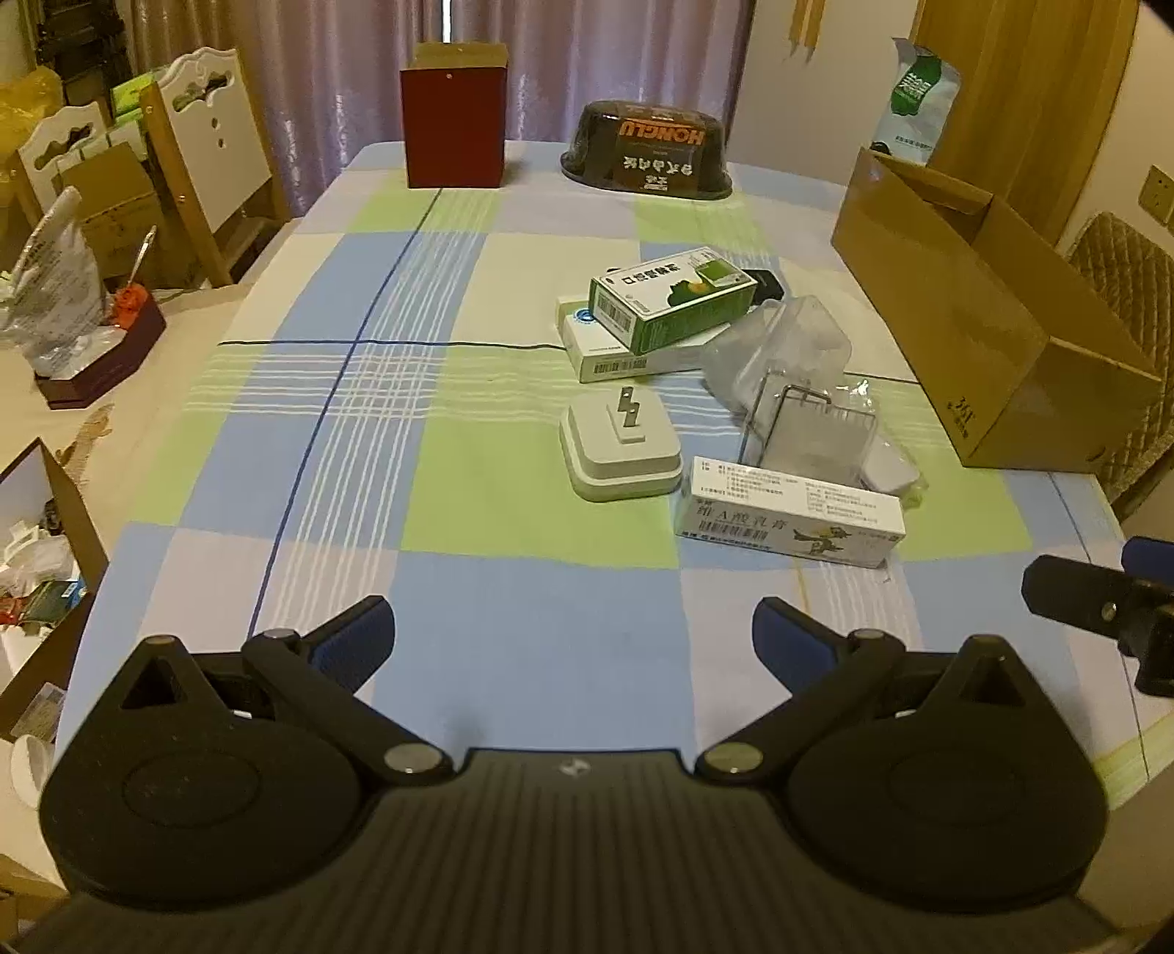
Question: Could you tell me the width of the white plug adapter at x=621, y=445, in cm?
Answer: 6.4cm

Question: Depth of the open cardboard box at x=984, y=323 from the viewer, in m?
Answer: 0.308m

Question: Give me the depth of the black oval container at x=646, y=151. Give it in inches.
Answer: 21.1in

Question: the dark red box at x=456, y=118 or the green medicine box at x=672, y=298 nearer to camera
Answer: the green medicine box

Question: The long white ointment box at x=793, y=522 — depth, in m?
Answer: 0.264m

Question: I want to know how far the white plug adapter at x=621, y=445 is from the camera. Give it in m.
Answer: 0.293m

